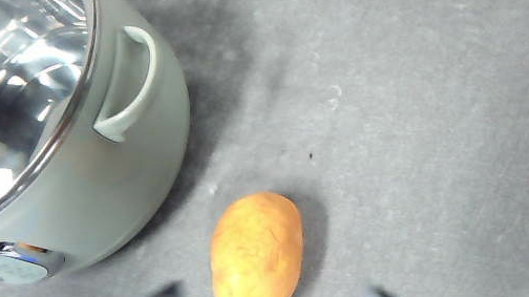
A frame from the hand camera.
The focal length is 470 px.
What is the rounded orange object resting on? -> The grey surface
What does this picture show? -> A light-coloured pot with a shiny metal inside and a rounded orange object sit on a grey surface.
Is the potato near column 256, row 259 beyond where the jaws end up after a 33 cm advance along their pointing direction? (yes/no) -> No
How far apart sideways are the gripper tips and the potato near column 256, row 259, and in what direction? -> 1.0 cm left
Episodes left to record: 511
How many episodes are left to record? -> 511 episodes
